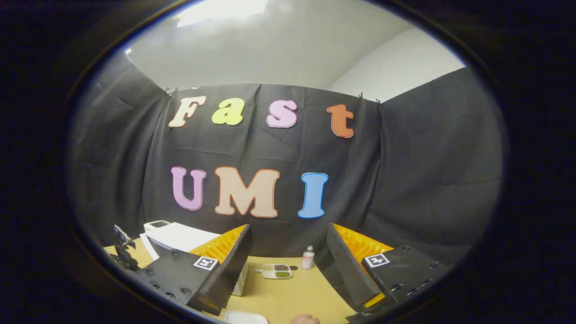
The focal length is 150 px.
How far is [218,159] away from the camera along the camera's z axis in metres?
0.796

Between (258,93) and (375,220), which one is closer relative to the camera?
(375,220)

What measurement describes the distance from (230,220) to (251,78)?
2.662 meters

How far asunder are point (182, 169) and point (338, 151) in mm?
1019

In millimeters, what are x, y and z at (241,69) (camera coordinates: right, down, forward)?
(-812, -1883, 1888)

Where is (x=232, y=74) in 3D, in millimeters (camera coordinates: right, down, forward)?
(-1017, -1859, 1976)

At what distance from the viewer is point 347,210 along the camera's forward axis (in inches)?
33.02

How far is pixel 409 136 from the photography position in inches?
25.59

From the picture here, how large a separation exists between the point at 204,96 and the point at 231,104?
28.8 cm

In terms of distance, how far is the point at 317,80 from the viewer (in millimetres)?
2227

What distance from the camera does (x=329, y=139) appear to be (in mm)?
893

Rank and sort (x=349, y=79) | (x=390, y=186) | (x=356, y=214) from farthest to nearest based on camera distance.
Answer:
1. (x=349, y=79)
2. (x=356, y=214)
3. (x=390, y=186)

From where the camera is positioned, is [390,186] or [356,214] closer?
[390,186]

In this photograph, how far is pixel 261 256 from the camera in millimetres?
735

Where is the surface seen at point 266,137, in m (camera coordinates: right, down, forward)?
(-0.134, -0.190, 0.858)

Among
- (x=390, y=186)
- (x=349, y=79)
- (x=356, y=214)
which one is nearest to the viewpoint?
(x=390, y=186)

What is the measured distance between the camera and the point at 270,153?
844 millimetres

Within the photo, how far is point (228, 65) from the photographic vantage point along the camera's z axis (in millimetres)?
1704

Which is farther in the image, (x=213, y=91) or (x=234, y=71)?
(x=234, y=71)

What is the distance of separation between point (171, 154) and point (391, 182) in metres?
1.467

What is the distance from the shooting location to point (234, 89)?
0.899 m

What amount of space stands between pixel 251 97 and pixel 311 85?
2.088 m

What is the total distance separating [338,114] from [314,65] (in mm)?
1700
